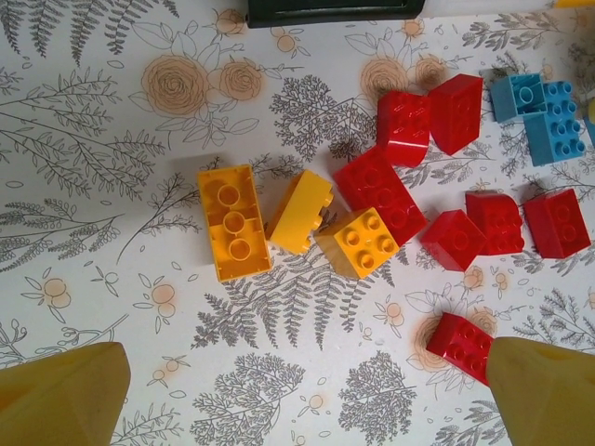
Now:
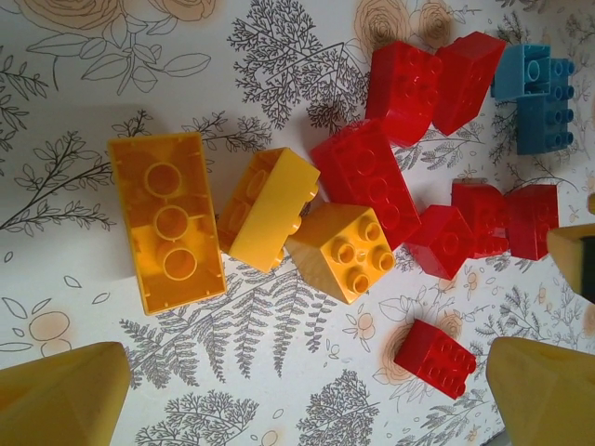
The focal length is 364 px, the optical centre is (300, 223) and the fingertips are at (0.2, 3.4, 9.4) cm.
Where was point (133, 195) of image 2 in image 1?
[210, 206]
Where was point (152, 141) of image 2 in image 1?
[221, 172]
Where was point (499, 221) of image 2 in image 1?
[510, 222]
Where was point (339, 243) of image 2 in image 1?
[348, 232]
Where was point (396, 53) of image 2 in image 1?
[390, 99]
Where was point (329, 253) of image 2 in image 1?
[341, 239]
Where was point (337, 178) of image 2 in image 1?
[351, 191]
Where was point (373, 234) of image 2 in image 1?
[375, 225]
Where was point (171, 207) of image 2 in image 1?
[233, 212]
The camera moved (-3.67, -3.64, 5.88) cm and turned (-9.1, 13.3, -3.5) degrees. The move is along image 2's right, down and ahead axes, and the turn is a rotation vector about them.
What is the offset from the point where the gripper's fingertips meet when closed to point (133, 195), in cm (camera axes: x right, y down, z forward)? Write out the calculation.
Same point in image 1: (210, 206)
Lens distortion: small
With the camera's turn undone = (210, 206) rotated by (9.1, -13.3, 3.5) degrees = (113, 134)
Disparity in y = 134 − 195 = -61 px
Pixels from centre = 134 − 223 = -89 px
Depth = (focal length × move down − pixels from centre × move ahead) ÷ disparity = (364 × (-3.64) − (-89) × 5.88) ÷ (-61) = (-1324.96 − (-523.32)) ÷ (-61) = -801.64 ÷ (-61) = 13.1 cm
Right of the camera = (x − centre x) × depth ÷ focal length = (133 − 300) × 13.1 ÷ 364 = -6.0 cm
Down from the camera = (y − centre y) × depth ÷ focal length = (195 − 223) × 13.1 ÷ 364 = -1.0 cm
Offset = (right, down, depth) − fingertips = (-6.0, -1.0, 13.1) − (0.2, 3.4, 9.4) = (-6.2, -4.4, 3.7) cm
Between the fingers? no
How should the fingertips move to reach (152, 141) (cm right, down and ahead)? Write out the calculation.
Same point in image 1: (221, 172)
Lens distortion: small
With the camera's turn undone = (221, 172) rotated by (9.1, -13.3, 3.5) degrees = (126, 96)
Disparity in y = 96 − 141 = -45 px
Pixels from centre = 96 − 223 = -127 px
Depth = (focal length × move down − pixels from centre × move ahead) ÷ disparity = (364 × (-3.64) − (-127) × 5.88) ÷ (-45) = (-1324.96 − (-746.76)) ÷ (-45) = -578.2 ÷ (-45) = 12.8 cm
Right of the camera = (x − centre x) × depth ÷ focal length = (152 − 300) × 12.8 ÷ 364 = -5.2 cm
Down from the camera = (y − centre y) × depth ÷ focal length = (141 − 223) × 12.8 ÷ 364 = -2.9 cm
Offset = (right, down, depth) − fingertips = (-5.2, -2.9, 12.8) − (0.2, 3.4, 9.4) = (-5.4, -6.3, 3.4) cm
Between the fingers? no
